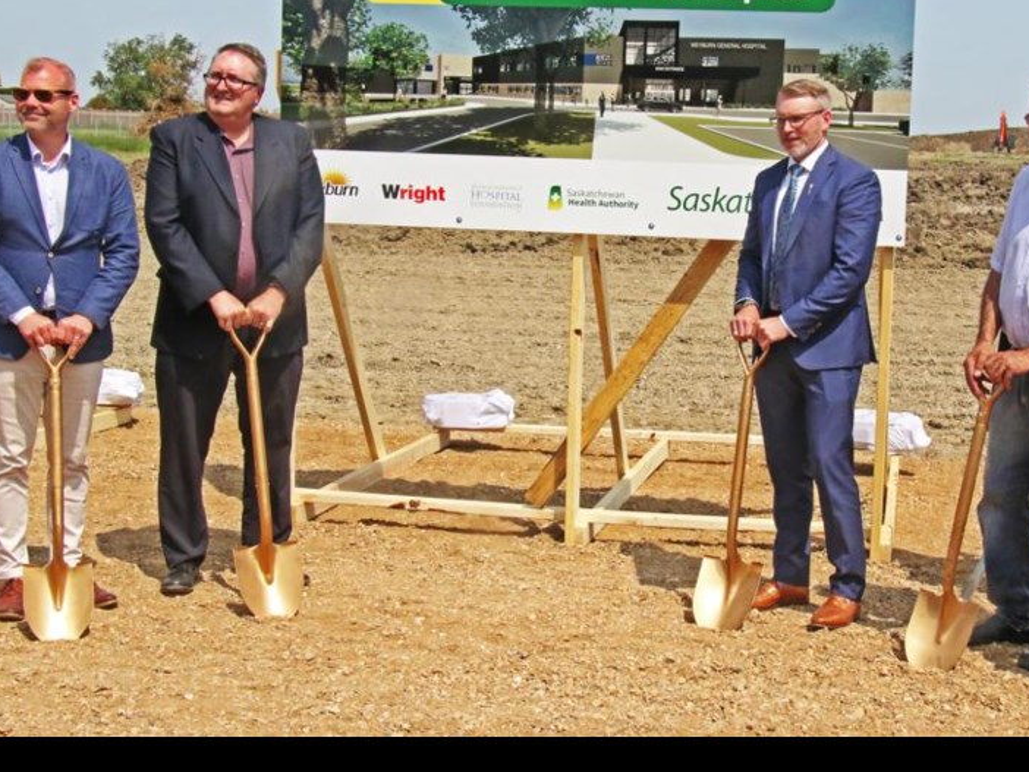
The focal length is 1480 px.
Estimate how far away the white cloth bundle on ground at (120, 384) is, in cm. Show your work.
Edges: (98, 387), (144, 387)
Real size ≈ 29.8 cm
Size in pixels = 144 - 98 = 46 px
Distance = focal length × real size / size in pixels = 1480 × 29.8 / 46 = 958.8 cm
